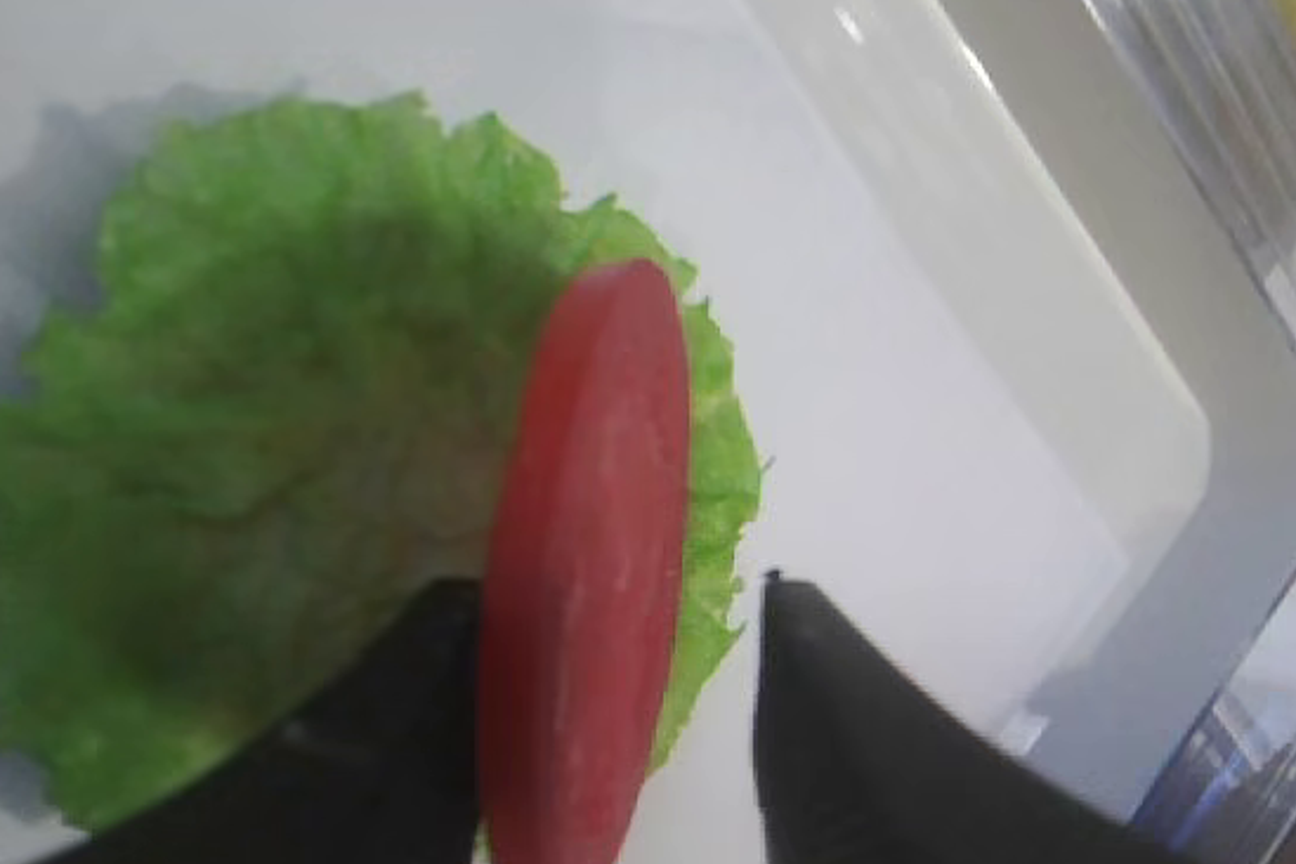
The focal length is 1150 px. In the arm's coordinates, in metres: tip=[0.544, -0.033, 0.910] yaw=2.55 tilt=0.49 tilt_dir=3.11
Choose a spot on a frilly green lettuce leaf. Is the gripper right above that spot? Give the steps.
Frilly green lettuce leaf: at (249, 513)
Where the gripper would land: (469, 549)
Offset right in the image ≈ -0.032 m
Offset up in the image ≈ 0.008 m
Image right, in the arm's axes = (cos(yaw), sin(yaw)) = (cos(2.55), sin(2.55)) = (-0.830, 0.558)
Image up, in the arm's axes = (-sin(yaw), cos(yaw)) = (-0.558, -0.830)
Move = offset right · image right + offset up · image up = -0.032 · (-0.830, 0.558) + 0.008 · (-0.558, -0.830) = (0.022, -0.024) m
Target = tip + move = (0.544, -0.033) + (0.022, -0.024) = (0.566, -0.057) m
Distance to move = √(0.022² + (-0.024)²) = 0.033 m
Lined up (within 0.02 m)? 0.033 ≥ 0.02, so no
